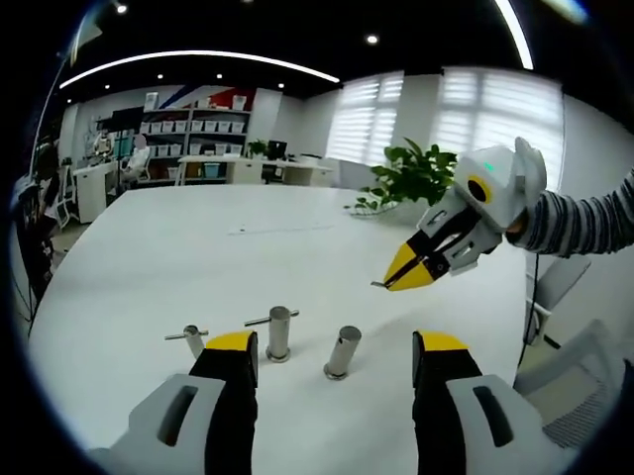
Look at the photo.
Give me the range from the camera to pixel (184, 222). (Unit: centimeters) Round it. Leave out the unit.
45
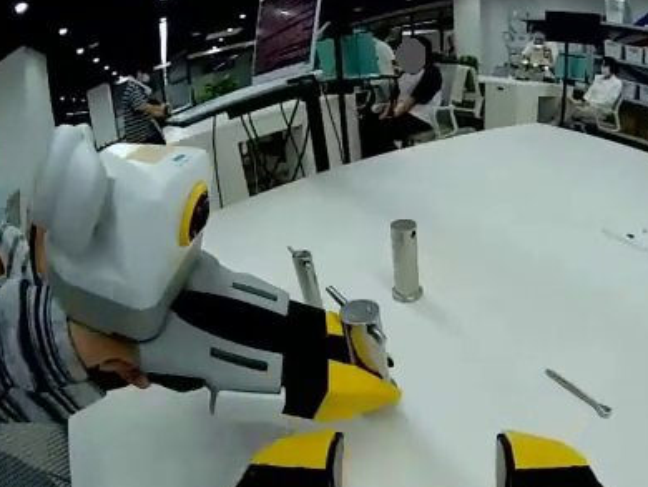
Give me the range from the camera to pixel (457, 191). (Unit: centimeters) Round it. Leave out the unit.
46
